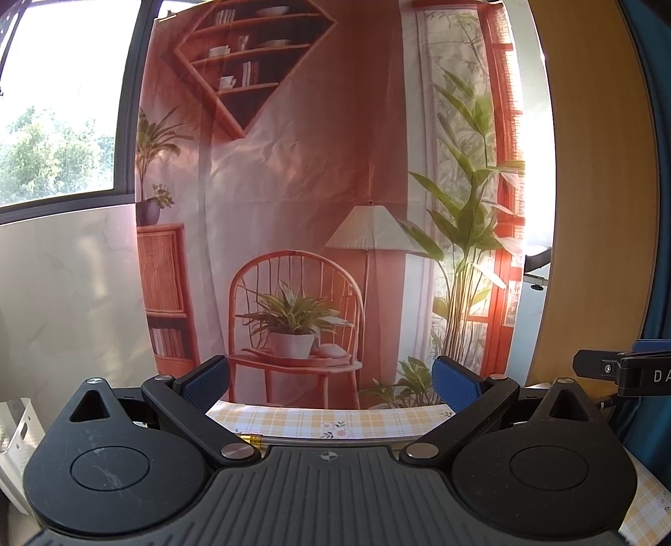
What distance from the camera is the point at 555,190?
0.626 meters

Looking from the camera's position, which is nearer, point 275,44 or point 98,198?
point 275,44

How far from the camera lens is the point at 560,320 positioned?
2.182 feet

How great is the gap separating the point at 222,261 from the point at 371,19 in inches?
33.13

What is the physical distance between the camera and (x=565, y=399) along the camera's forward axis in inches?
2.97

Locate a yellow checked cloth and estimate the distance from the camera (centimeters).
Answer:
[327,418], 63.0 centimeters

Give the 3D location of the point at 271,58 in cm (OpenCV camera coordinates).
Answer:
(-16.0, -63.2, 70.4)

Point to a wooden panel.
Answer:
(595, 209)

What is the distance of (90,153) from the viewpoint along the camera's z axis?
3.525 feet

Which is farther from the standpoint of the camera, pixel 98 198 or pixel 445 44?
pixel 98 198

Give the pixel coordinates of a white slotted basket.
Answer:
(18, 437)

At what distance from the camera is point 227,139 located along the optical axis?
775 millimetres

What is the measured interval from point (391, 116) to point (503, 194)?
38.0 centimetres

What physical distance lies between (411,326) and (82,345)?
1.362 metres

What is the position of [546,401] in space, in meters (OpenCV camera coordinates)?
(0.065, 0.035, 0.072)

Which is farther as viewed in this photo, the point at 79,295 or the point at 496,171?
the point at 79,295

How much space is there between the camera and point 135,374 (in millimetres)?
1177

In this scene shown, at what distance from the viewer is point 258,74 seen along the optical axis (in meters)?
0.719

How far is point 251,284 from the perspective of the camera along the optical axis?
2.893 feet

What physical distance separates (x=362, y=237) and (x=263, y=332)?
1.317ft
